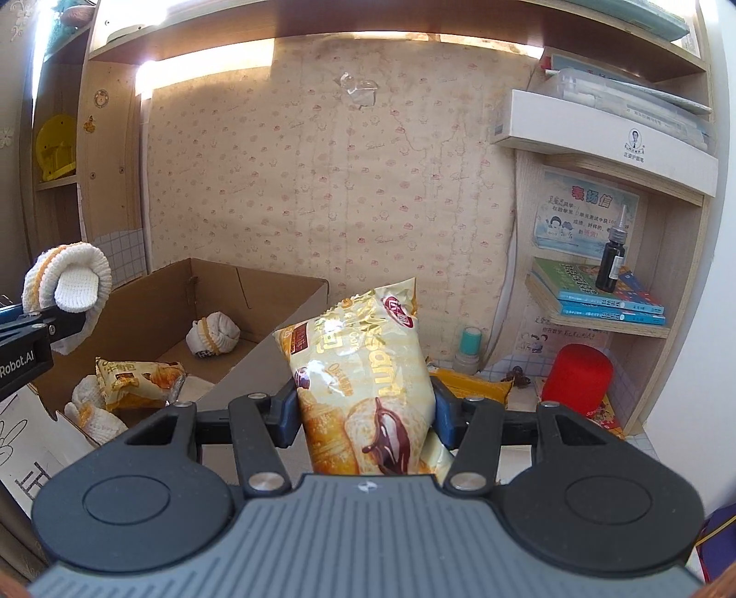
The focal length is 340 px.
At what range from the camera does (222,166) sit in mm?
448

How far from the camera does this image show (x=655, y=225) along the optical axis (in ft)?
1.019

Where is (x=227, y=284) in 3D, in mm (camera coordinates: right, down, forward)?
(-199, -21, 455)

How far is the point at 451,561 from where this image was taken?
37 mm

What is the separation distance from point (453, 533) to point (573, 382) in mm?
359

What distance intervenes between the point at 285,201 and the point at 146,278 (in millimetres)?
216

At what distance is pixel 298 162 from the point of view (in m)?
0.423

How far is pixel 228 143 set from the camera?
0.433 meters

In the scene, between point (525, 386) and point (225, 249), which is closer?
point (525, 386)

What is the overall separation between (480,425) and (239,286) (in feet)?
1.407

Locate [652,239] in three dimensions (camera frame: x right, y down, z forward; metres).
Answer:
(0.355, -0.075, 0.318)

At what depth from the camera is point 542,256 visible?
38.7cm

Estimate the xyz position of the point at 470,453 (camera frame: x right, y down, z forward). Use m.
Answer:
(0.022, 0.033, 0.066)

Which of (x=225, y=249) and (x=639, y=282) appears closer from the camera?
(x=639, y=282)

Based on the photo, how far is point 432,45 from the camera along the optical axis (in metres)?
0.328

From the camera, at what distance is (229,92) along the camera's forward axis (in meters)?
0.403

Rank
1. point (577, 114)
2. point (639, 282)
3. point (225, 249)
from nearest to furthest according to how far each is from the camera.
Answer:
point (577, 114) < point (639, 282) < point (225, 249)

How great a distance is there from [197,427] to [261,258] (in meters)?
0.439

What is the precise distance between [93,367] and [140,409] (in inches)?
3.01

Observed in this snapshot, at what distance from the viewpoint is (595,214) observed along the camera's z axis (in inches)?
13.79

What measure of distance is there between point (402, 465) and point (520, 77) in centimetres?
42.6

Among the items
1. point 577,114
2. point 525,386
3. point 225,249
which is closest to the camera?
point 577,114

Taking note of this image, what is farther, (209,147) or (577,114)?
(209,147)
